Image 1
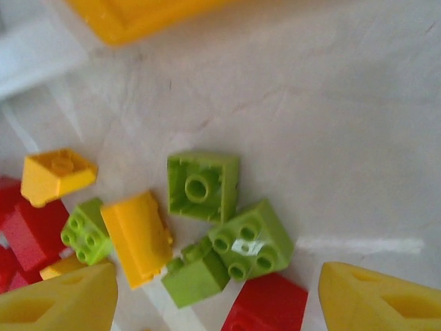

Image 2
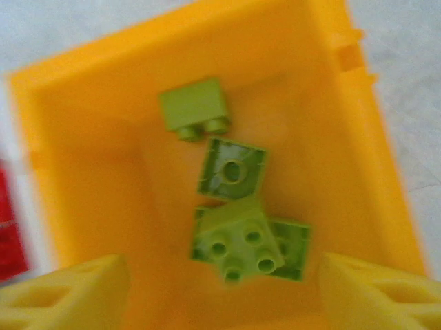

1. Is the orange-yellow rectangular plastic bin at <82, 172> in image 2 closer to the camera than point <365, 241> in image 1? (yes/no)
yes
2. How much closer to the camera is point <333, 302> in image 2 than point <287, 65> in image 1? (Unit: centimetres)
6.4cm
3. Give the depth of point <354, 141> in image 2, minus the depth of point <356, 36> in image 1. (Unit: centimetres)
-4.6cm
